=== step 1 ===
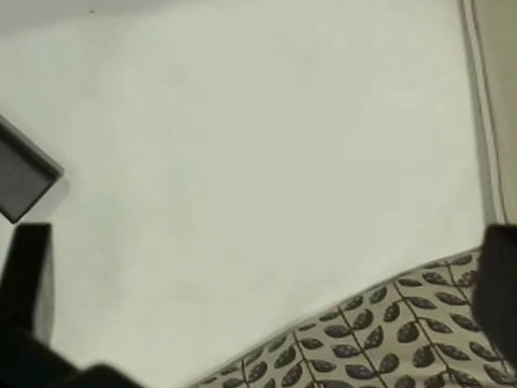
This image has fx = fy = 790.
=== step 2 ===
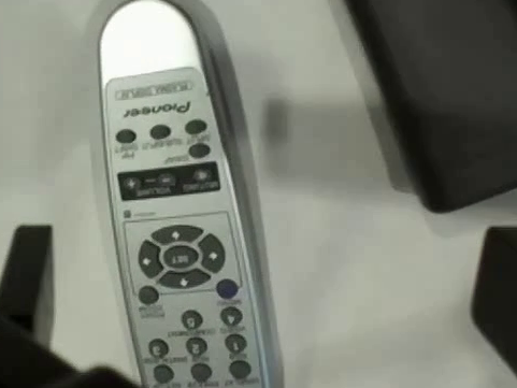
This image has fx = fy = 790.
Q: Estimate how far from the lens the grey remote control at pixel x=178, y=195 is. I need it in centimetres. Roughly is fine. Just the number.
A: 27
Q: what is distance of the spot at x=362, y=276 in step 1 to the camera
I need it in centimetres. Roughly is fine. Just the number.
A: 64
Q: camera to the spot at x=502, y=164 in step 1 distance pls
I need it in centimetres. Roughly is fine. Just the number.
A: 65
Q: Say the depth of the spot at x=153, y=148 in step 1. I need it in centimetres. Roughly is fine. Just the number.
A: 59
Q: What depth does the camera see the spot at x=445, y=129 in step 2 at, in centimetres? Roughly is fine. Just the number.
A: 26
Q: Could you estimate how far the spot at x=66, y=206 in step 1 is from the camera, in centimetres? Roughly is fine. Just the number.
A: 59
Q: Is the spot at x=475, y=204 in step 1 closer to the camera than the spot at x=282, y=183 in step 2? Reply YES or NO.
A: NO.
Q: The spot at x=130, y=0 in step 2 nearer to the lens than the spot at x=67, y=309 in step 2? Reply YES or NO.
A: YES.
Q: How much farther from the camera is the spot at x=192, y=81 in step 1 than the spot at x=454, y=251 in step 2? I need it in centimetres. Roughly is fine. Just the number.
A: 30
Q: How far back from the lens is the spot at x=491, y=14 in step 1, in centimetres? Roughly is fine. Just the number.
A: 60
